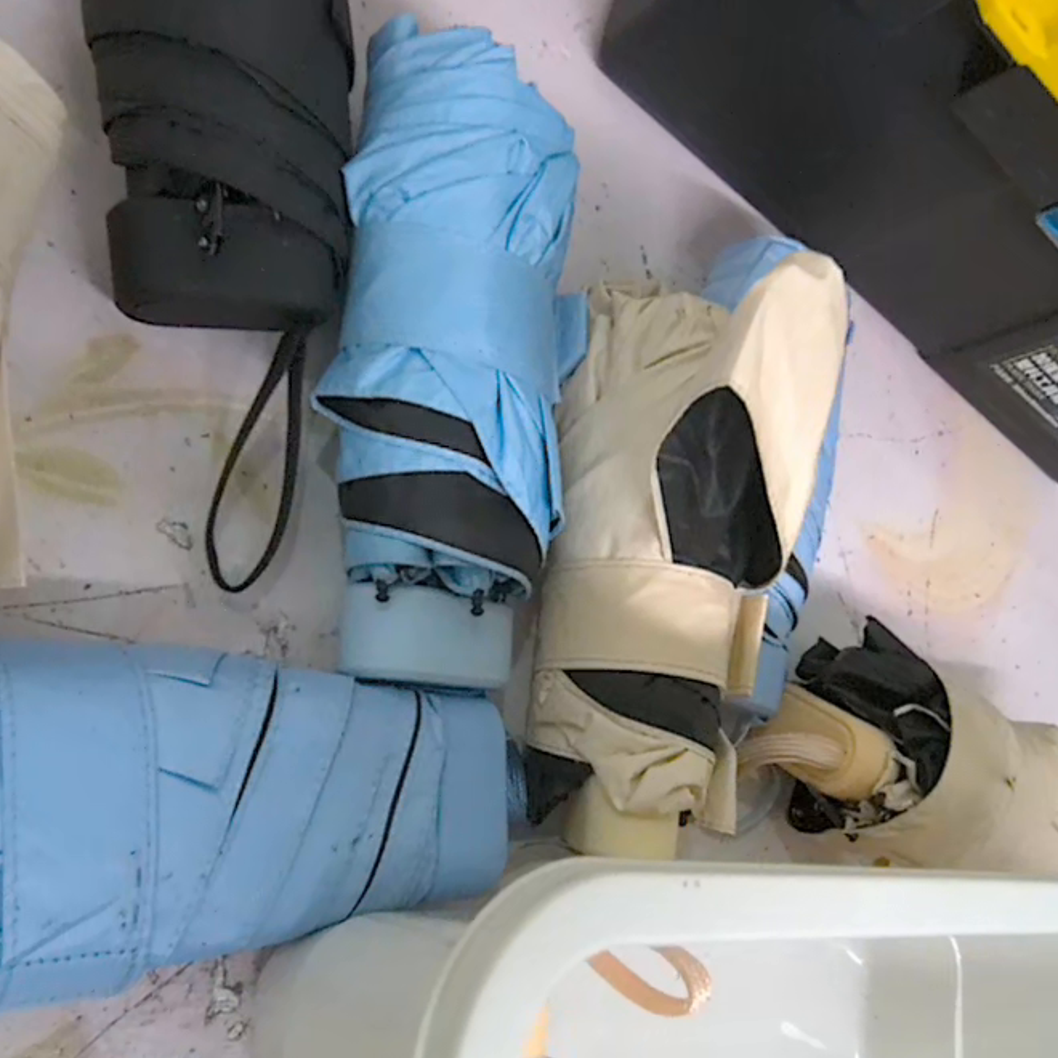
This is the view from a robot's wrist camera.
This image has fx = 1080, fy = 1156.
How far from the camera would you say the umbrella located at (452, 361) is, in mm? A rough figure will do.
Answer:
284 mm
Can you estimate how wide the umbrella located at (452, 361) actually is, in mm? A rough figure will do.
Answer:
64 mm
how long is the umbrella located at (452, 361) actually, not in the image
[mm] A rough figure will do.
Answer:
164 mm
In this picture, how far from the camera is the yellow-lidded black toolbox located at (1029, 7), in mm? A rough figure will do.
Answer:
308 mm
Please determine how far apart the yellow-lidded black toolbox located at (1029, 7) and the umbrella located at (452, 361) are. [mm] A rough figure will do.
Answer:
191 mm
